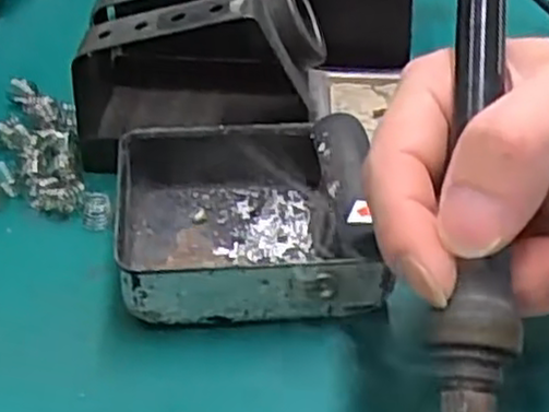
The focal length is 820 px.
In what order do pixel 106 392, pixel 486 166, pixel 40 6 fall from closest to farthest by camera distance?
pixel 486 166, pixel 106 392, pixel 40 6

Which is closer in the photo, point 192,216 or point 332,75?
point 192,216

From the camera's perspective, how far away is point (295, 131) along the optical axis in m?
0.32

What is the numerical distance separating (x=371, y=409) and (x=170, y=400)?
60 millimetres

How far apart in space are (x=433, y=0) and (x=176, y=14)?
0.21m

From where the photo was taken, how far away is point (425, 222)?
0.20 meters

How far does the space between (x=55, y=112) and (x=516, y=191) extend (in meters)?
0.23

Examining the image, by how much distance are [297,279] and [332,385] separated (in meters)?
0.03

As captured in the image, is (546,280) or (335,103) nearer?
(546,280)

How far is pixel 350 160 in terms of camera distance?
0.29 m

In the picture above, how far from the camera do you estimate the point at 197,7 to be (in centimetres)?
31.1

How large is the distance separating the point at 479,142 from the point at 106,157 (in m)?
0.18

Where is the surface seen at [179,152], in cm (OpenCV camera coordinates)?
(-3.7, -2.1, 31.7)

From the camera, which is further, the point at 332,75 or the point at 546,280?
the point at 332,75

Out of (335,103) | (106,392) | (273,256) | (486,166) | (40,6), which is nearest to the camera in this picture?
(486,166)

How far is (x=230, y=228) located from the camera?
0.31 meters

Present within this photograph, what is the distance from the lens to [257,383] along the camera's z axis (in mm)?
257

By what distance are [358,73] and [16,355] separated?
20.1 centimetres

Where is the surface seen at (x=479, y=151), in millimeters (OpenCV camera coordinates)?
(48, -13, 192)

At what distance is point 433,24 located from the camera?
0.47 meters

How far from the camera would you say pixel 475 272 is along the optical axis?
198mm

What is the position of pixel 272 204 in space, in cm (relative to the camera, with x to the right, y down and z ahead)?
(-0.1, 0.0, 32.4)

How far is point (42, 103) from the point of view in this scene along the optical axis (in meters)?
0.36
